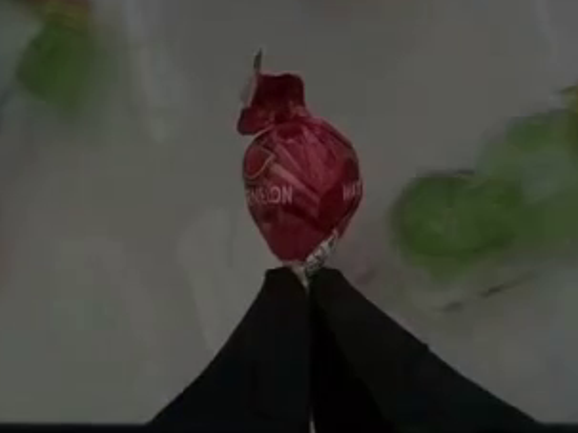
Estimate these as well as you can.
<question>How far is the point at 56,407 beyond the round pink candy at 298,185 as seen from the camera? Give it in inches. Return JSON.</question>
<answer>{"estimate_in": 1.0}</answer>
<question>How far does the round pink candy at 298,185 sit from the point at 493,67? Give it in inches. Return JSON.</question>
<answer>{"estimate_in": 2.6}</answer>
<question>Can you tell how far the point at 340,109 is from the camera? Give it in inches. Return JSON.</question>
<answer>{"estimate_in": 5.9}</answer>
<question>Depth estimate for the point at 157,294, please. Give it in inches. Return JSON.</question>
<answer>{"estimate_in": 5.6}</answer>
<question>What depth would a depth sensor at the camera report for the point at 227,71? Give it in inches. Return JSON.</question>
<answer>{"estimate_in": 6.3}</answer>
